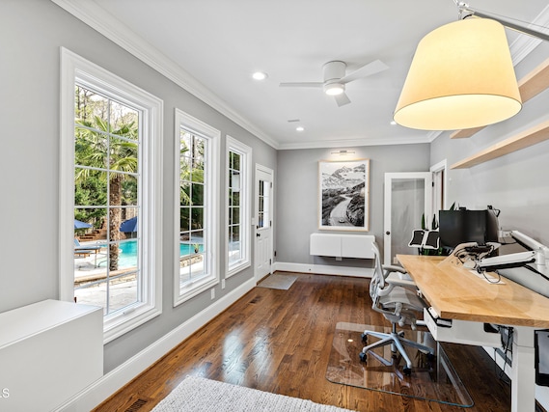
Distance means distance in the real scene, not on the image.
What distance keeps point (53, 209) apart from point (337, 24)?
2158 mm

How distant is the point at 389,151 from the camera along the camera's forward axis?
5.01 metres

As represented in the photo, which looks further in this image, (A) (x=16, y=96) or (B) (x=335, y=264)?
(B) (x=335, y=264)

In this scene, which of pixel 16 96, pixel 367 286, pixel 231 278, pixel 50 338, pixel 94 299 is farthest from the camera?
pixel 367 286

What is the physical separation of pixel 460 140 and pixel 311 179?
2.70 meters

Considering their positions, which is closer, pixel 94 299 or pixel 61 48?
pixel 61 48

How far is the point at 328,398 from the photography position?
75.5 inches

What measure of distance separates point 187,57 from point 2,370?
7.67 feet

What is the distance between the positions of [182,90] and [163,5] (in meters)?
1.00

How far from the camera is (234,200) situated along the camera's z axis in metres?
4.14

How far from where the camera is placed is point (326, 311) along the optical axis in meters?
3.54

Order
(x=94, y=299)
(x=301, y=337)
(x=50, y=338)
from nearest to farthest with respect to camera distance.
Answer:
1. (x=50, y=338)
2. (x=94, y=299)
3. (x=301, y=337)

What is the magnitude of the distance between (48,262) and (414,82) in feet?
6.81

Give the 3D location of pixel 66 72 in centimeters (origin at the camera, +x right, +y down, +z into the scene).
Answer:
(-124, -80, 169)

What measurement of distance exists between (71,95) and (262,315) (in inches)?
112

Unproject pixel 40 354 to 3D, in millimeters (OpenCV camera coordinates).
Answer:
(-987, 628, 1203)

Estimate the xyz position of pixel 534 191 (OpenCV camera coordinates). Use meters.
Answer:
(1.86, -0.10, 1.87)

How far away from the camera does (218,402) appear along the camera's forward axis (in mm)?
1876

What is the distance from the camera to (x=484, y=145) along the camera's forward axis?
2.71 meters

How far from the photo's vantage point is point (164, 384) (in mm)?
2089

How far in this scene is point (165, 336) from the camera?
253 centimetres

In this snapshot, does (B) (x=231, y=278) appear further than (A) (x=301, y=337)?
Yes

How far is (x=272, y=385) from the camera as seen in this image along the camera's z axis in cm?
207
